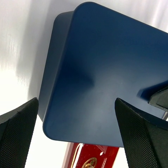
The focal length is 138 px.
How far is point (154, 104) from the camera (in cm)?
20.0
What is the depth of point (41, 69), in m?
0.221
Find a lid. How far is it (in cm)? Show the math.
Location: (114, 77)
Endpoints: (80, 142), (132, 18)
Size in the image = √((132 − 80)² + (142 − 18)²) = 134 px
Physical size ≈ 17.0 cm
Depth = focal length × physical size / size in the image = 138 × 17.0 / 134 = 17.5 cm
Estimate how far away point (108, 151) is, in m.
0.408
